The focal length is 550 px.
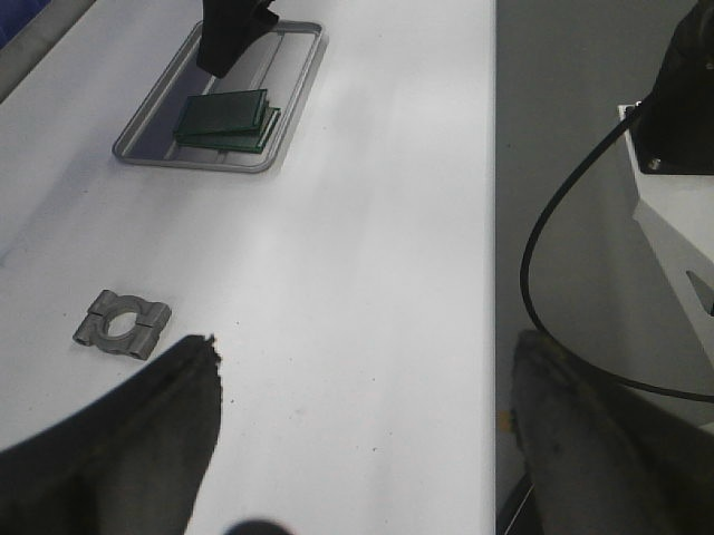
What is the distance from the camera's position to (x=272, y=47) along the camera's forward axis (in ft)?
1.912

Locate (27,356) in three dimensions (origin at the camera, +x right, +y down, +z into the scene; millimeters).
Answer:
(-217, 75, 362)

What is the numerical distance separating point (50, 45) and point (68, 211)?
281 millimetres

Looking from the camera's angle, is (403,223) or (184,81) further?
(184,81)

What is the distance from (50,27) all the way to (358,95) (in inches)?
14.58

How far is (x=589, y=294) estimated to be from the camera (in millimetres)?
1184

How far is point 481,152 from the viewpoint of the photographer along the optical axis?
45.6 centimetres

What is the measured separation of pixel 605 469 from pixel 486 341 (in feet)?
0.886

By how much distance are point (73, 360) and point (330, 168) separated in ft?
0.773

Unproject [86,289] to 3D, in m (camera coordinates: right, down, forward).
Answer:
(-0.194, 0.033, 0.395)

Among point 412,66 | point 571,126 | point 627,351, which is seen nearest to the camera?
point 412,66

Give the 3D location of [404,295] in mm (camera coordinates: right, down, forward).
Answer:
(32, 36, 370)

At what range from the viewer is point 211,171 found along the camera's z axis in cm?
46.7

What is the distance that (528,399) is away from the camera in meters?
0.106

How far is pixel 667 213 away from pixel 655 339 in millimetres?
823

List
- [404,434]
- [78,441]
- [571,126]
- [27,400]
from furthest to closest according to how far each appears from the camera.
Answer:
1. [571,126]
2. [27,400]
3. [404,434]
4. [78,441]

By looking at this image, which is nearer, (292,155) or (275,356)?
(275,356)

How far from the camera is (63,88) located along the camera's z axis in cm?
56.2

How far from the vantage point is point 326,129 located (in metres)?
0.492

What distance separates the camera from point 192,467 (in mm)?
99

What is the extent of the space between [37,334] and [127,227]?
10.1 cm

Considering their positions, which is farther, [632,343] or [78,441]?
[632,343]

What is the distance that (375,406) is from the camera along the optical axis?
1.058ft
